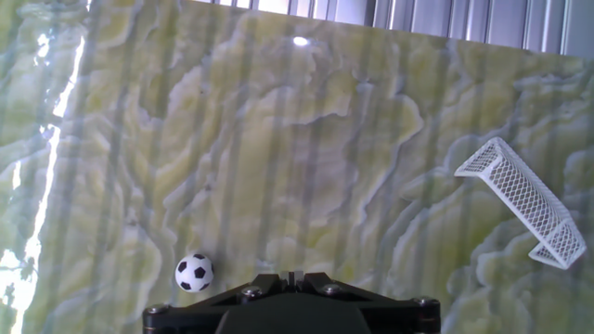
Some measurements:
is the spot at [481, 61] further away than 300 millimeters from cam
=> Yes
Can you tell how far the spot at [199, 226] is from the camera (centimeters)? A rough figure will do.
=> 42 centimeters
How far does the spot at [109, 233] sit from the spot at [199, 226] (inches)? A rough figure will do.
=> 4 inches
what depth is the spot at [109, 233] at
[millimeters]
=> 420 millimeters
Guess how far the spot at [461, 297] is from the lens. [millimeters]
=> 420 millimeters
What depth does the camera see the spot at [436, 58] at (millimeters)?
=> 429 millimeters
